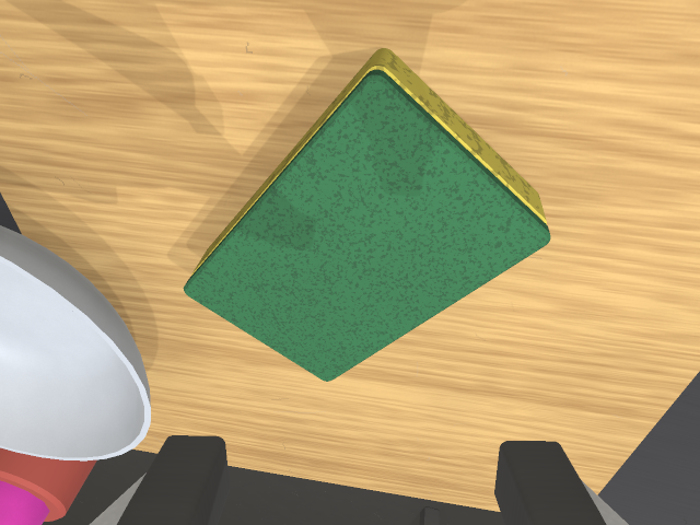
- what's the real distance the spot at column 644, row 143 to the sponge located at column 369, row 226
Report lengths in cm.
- That's roughly 8.7 centimeters.
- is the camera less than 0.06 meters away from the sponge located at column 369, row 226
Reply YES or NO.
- NO
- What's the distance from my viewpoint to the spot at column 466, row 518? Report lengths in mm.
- The spot at column 466, row 518 sits about 2007 millimeters away.
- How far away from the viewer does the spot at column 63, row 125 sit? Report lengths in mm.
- 172 millimeters from the camera.
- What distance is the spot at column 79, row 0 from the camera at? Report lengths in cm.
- Looks like 14.3 centimeters.
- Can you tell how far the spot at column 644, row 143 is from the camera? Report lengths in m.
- Approximately 0.144 meters.
